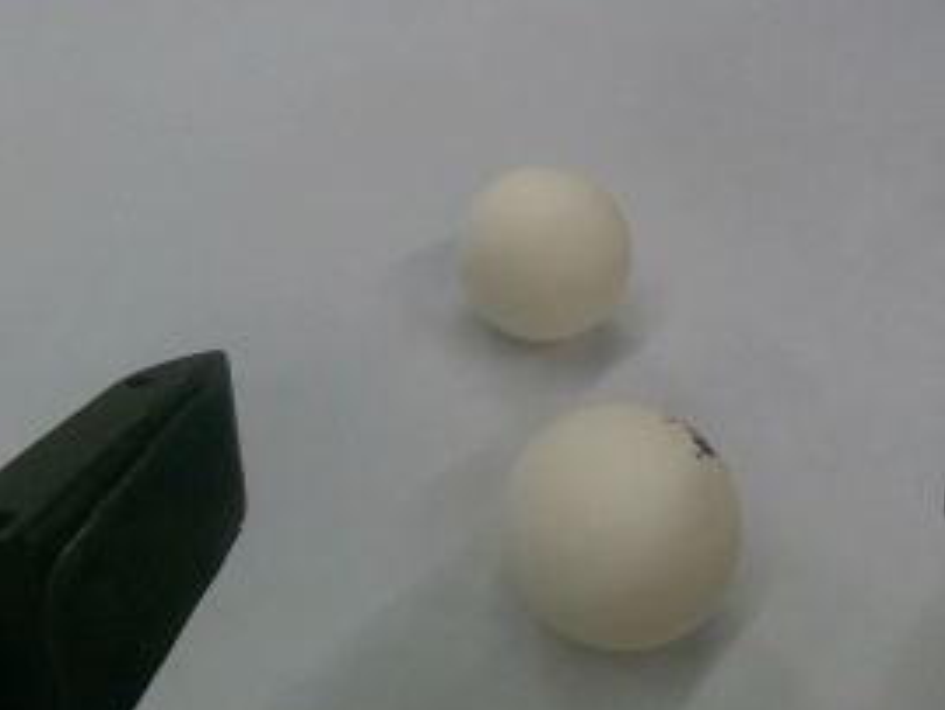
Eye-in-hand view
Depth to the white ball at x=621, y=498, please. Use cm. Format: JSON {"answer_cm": 10.9}
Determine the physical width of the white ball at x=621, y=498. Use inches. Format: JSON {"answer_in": 1.4}
